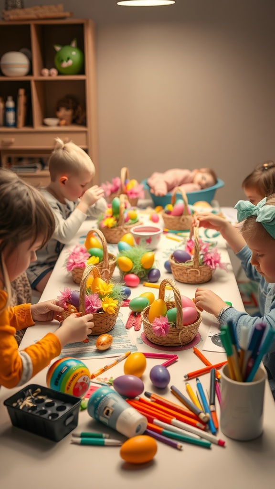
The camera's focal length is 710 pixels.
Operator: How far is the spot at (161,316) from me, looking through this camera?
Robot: roughly 142.3 centimeters
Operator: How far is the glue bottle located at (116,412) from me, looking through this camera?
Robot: roughly 117.4 centimeters
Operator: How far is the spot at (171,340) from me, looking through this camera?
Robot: roughly 142.3 centimeters
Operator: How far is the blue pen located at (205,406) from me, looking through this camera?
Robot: roughly 123.9 centimeters
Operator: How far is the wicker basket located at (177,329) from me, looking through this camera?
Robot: roughly 141.1 centimeters
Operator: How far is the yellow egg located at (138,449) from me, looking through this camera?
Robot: roughly 111.2 centimeters
